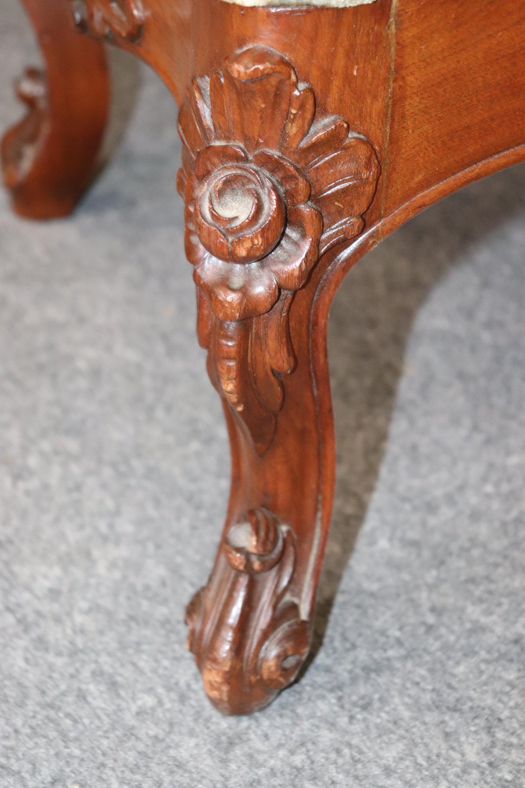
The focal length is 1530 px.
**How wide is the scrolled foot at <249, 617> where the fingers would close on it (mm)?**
About 55 millimeters.

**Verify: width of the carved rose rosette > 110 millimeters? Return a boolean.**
False

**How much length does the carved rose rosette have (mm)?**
About 155 millimeters.

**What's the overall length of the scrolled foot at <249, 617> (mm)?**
About 93 millimeters.

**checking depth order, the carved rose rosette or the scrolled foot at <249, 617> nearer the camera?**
The carved rose rosette.

